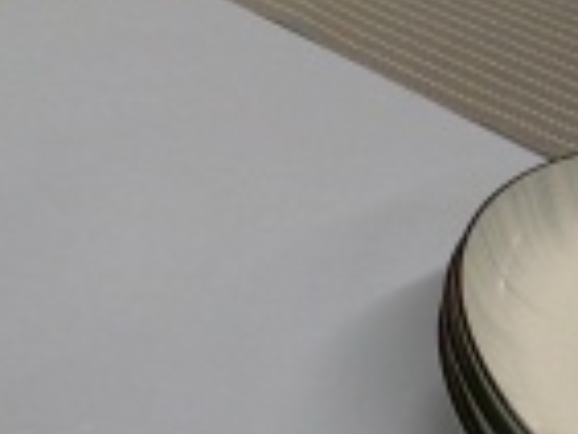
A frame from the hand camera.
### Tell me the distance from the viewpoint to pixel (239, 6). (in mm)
470 millimetres

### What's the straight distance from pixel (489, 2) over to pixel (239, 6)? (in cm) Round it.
13 centimetres

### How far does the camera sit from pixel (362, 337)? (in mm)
281 millimetres

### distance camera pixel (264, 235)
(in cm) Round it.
32 centimetres

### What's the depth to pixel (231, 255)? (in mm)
305 millimetres

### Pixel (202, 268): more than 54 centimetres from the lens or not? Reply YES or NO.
NO

